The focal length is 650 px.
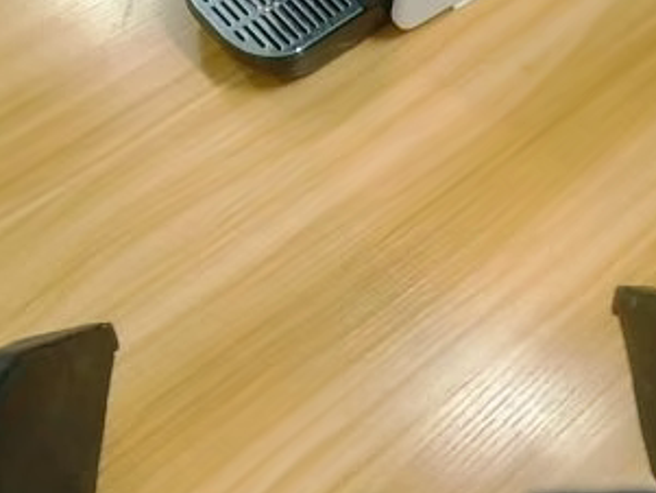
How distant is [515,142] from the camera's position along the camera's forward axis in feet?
1.271

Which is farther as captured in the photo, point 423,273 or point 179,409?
point 423,273

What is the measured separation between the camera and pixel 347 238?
0.352 meters

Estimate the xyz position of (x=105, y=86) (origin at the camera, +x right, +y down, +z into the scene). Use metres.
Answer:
(-0.120, -0.084, 0.379)

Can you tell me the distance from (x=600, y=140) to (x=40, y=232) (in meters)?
0.314

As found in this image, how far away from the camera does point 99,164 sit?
35.8cm

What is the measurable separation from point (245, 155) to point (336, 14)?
92mm

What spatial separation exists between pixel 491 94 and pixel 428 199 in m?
0.082

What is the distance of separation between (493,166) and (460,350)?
0.112 metres

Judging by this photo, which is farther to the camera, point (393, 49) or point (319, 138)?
point (393, 49)

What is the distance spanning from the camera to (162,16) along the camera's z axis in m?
0.403

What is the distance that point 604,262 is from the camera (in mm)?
358

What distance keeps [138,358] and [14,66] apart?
0.179 metres

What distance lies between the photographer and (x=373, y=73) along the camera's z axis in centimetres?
40.0

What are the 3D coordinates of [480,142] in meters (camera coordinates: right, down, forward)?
(0.088, -0.058, 0.385)

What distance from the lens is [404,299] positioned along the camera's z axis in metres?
0.339

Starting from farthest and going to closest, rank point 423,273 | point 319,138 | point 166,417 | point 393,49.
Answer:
point 393,49, point 319,138, point 423,273, point 166,417

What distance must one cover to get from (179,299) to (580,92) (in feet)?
0.874

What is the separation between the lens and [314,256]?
346 millimetres

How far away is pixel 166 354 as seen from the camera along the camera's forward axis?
1.039 feet

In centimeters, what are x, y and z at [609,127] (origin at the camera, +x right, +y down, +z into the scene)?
(16.7, -6.9, 39.8)

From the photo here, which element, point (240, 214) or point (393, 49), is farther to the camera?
point (393, 49)

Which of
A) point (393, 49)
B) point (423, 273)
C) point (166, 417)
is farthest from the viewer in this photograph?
point (393, 49)
